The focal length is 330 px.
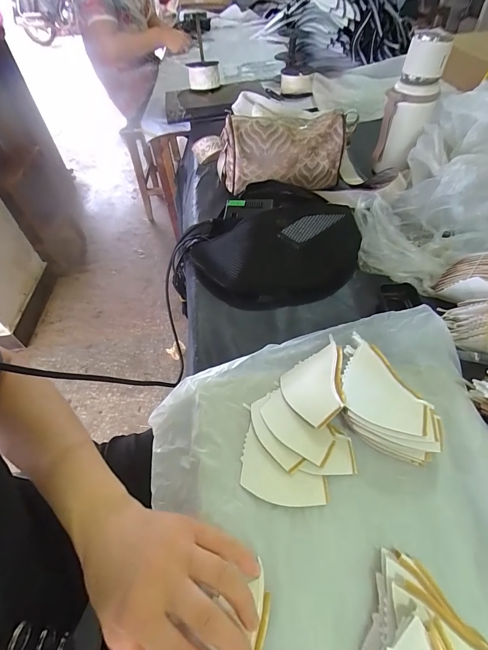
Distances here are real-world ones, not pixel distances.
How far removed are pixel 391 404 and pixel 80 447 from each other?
290 millimetres

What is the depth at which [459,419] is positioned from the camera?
329mm

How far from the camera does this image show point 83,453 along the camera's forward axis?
0.29 m

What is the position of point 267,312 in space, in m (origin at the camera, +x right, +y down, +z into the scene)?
(0.034, -0.018, 0.467)

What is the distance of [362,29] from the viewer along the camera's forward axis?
1.01 meters

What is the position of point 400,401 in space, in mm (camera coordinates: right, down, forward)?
(149, 73, 312)

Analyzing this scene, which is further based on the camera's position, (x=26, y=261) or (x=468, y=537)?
(x=26, y=261)

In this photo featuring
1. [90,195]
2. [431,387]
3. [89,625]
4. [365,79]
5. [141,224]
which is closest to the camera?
[89,625]

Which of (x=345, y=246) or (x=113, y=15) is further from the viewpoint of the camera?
(x=113, y=15)

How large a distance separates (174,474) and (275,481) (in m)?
0.10

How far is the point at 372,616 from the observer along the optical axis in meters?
0.24

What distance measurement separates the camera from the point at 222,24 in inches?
60.38

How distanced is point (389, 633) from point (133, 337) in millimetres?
1263

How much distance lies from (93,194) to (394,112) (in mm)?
2021

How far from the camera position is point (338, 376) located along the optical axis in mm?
342

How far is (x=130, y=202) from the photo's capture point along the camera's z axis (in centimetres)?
205.2

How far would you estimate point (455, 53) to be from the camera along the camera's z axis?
88.6 centimetres

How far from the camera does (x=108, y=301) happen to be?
5.007ft

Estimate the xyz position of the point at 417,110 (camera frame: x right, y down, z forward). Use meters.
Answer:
(0.322, -0.399, 0.608)

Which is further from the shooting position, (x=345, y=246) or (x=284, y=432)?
(x=345, y=246)

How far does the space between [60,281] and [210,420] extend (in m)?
1.50

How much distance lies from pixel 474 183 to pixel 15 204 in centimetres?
159.5

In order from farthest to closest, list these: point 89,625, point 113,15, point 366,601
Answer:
point 113,15, point 89,625, point 366,601
